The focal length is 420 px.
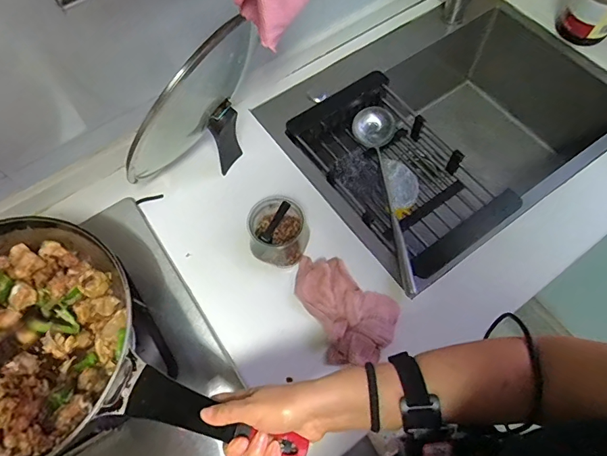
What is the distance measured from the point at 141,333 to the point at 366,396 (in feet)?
1.224

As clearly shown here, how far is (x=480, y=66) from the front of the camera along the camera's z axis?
1084 millimetres

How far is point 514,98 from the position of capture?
3.605 ft

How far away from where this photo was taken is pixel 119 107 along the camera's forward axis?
2.584ft

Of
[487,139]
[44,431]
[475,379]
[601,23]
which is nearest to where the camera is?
[475,379]

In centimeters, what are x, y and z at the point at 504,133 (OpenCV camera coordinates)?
(51.8, -24.3, 108.7)

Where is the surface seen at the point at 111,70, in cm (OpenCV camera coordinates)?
(-33.1, -27.3, 73.0)

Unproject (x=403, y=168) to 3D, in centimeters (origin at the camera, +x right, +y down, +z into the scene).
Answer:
(19.8, -11.9, 84.0)

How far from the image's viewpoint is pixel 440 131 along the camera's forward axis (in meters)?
1.174

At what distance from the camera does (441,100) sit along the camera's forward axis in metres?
1.161

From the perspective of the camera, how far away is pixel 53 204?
0.703 meters

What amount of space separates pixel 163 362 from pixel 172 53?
0.501m

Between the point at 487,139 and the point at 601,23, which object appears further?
the point at 487,139

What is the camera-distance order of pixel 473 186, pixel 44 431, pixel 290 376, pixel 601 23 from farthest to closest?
pixel 601 23, pixel 473 186, pixel 290 376, pixel 44 431

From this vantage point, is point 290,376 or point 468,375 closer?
point 468,375

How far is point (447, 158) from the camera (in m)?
0.818

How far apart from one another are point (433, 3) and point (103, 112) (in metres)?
0.771

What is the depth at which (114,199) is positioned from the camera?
2.351 ft

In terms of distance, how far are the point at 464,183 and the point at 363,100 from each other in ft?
0.870

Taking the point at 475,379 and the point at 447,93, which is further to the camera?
the point at 447,93

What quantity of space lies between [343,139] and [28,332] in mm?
641

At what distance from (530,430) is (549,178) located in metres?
0.522

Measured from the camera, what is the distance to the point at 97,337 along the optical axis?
53.9 centimetres
